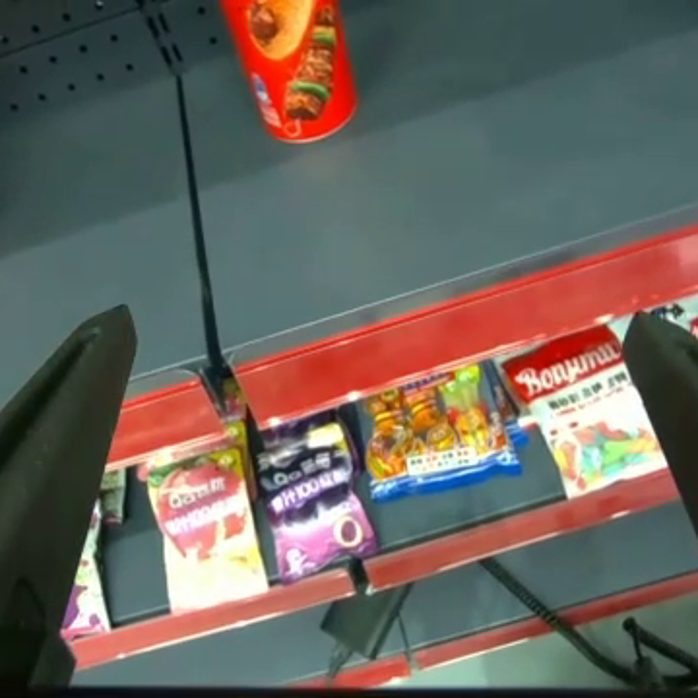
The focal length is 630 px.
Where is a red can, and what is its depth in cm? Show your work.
Location: (289, 70)
Opposite edges: (246, 74), (348, 56)
Size in pixels = √((348 - 246)² + (74 - 56)²) = 104 px
Real size ≈ 6.3 cm
Depth = focal length × real size / size in pixels = 630 × 6.3 / 104 = 38.2 cm
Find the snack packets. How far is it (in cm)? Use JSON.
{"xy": [444, 427], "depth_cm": 68.8}
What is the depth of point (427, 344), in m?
0.333
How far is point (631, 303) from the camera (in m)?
0.333
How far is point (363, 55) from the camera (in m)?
0.450
